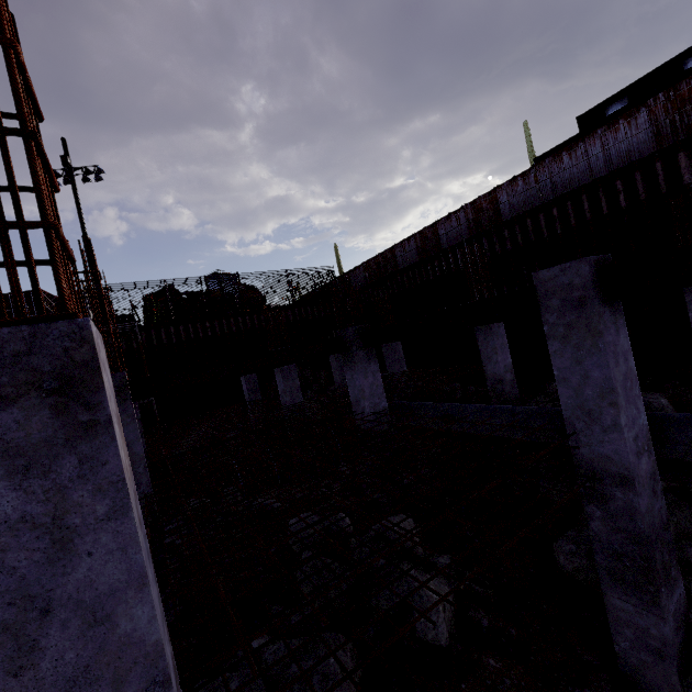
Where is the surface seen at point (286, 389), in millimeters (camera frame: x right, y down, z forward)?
(-2093, 1523, 12381)

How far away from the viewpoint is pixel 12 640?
129 centimetres

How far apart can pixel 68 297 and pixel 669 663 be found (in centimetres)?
648

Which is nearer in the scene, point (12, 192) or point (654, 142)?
point (12, 192)

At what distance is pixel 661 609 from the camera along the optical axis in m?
3.81

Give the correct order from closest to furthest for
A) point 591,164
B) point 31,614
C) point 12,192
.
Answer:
point 31,614 → point 12,192 → point 591,164

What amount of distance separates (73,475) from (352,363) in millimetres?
6897

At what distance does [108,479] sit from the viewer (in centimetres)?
148

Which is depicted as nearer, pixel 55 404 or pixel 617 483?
pixel 55 404

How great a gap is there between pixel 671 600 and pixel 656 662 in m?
0.75

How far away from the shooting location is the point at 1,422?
1.33 metres

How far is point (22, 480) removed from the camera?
135cm

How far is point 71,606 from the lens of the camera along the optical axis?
1379 millimetres

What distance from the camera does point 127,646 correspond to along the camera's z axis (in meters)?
1.45

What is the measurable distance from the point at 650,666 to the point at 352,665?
3.44 metres

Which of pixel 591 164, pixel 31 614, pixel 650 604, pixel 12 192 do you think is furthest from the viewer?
pixel 591 164

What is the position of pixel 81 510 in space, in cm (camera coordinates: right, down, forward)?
(-106, 66, 142)

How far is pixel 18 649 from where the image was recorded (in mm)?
1292

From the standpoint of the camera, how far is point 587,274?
3789 mm

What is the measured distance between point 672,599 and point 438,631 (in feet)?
8.97

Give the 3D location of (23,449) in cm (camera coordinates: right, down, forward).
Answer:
(-124, 40, 136)

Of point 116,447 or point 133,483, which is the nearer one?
point 116,447

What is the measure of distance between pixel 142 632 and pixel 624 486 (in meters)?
4.62
